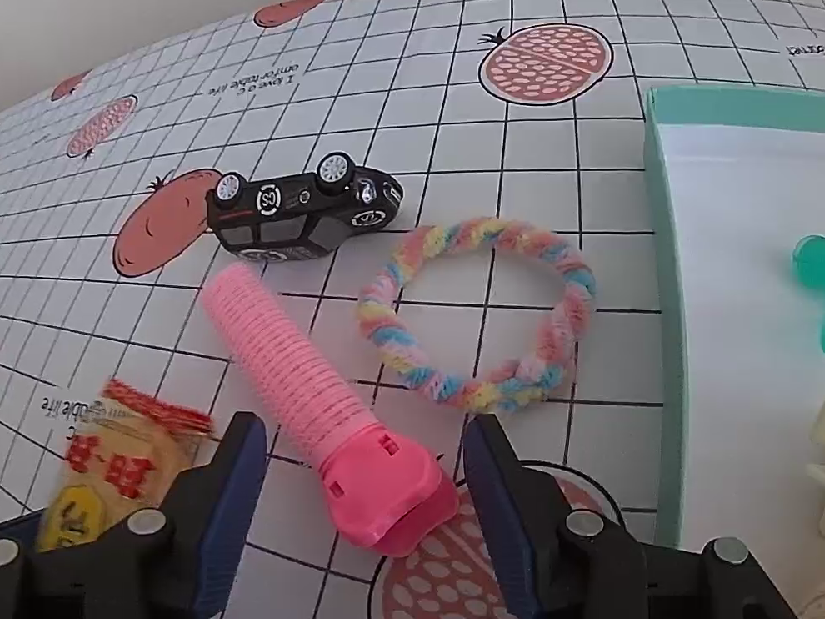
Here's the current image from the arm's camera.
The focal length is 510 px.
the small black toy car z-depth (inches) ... 6.7
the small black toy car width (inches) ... 1.2
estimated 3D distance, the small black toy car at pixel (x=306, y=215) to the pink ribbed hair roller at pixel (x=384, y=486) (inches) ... 3.7
